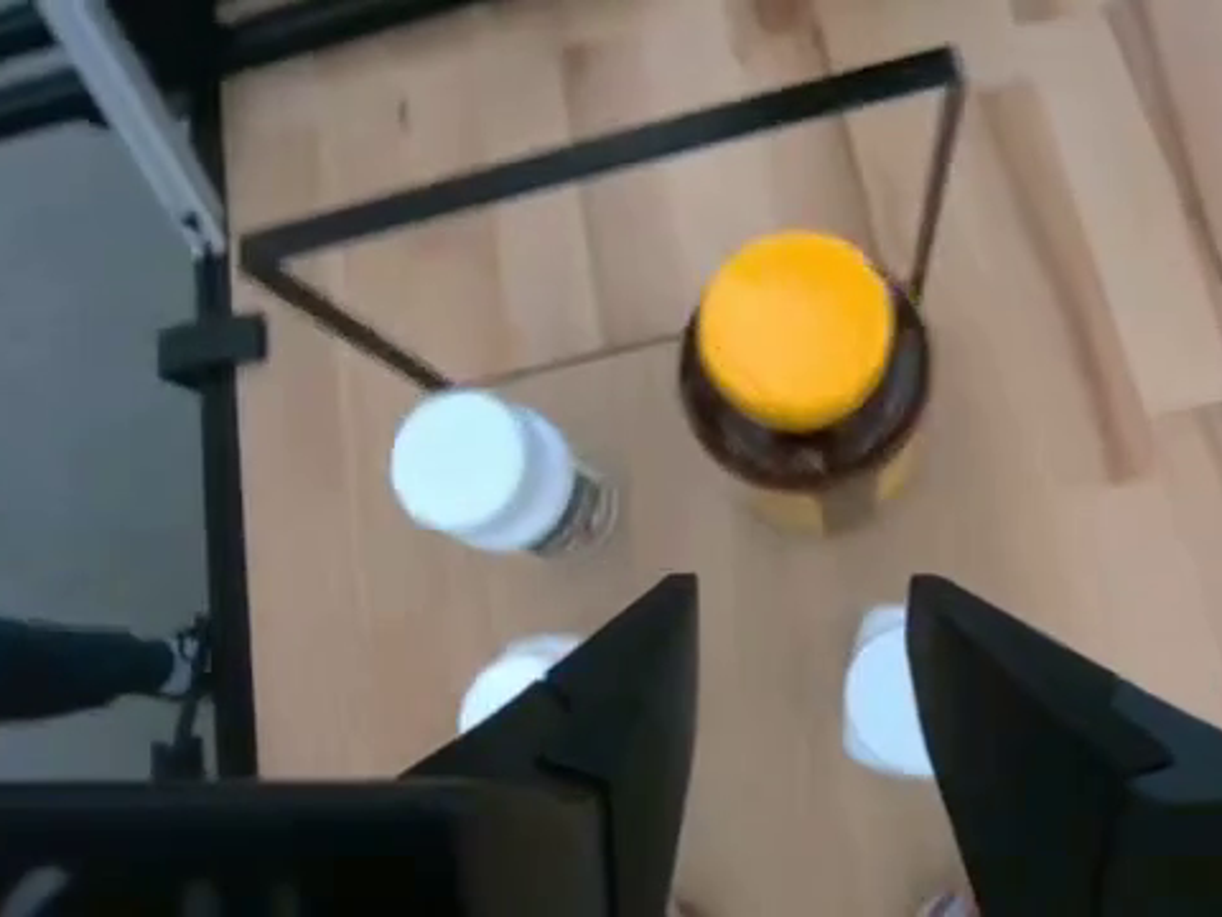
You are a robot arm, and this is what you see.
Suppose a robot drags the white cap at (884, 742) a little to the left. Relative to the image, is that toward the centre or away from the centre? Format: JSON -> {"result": "toward the centre"}
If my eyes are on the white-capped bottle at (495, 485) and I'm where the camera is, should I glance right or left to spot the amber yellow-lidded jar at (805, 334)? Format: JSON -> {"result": "right"}
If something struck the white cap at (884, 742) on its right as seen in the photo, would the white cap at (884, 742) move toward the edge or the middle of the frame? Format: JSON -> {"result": "the middle"}
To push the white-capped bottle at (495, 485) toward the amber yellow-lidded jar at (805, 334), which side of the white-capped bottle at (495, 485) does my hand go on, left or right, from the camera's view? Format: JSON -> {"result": "left"}
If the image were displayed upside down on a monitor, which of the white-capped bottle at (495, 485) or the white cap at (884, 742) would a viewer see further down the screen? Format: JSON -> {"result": "the white-capped bottle"}
